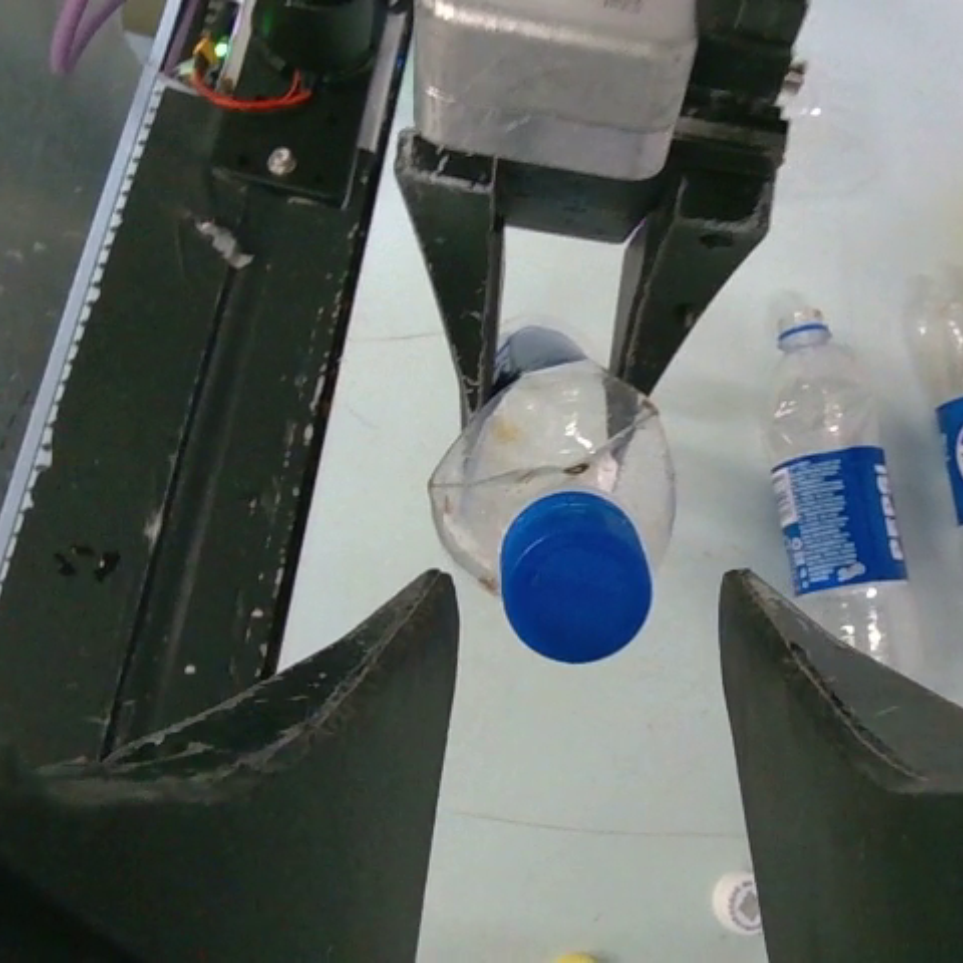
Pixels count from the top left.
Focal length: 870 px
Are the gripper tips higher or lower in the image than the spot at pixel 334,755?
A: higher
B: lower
A: higher

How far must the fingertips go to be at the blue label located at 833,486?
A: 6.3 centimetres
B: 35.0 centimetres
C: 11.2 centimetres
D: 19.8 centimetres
B: 35.0 centimetres

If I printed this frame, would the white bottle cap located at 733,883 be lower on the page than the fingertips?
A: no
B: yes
B: yes

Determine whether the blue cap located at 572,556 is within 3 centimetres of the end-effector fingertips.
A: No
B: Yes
B: Yes

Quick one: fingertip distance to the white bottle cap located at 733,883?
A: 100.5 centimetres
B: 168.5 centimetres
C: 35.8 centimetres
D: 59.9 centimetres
C: 35.8 centimetres

